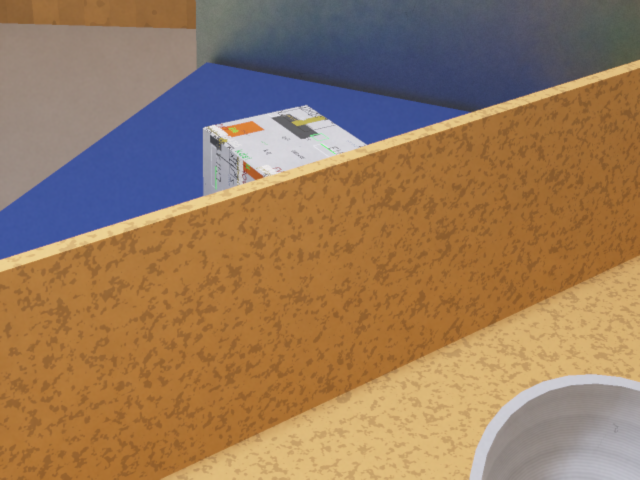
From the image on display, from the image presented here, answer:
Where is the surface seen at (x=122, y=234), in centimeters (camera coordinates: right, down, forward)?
(-6.8, -0.2, 38.8)

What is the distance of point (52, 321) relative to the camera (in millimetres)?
385

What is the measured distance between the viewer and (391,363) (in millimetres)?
519

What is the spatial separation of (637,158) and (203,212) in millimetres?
270

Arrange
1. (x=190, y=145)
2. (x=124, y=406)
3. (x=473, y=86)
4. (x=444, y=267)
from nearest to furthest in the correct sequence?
(x=124, y=406)
(x=444, y=267)
(x=190, y=145)
(x=473, y=86)

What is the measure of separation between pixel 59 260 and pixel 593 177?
29.2 centimetres

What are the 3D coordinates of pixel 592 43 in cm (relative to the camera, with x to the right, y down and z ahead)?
(18.0, -13.0, 74.8)

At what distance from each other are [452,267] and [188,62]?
2871mm

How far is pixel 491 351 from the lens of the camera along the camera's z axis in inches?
21.22

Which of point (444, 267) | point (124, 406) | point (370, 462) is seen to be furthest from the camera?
point (444, 267)

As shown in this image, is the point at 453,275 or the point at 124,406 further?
the point at 453,275

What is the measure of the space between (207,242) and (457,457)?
14.5 cm

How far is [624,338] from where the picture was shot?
21.78 inches

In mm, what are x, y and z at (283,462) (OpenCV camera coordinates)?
(-15, 91, 464)

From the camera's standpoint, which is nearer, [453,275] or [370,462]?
[370,462]

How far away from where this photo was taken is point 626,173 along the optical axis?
0.58 m

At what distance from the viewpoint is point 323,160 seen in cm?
44.4

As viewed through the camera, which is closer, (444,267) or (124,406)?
(124,406)

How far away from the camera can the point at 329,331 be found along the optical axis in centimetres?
48.1

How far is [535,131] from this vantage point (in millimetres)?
515

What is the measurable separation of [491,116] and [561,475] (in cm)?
20.9

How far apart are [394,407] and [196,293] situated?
4.82 inches

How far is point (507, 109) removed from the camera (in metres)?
0.50
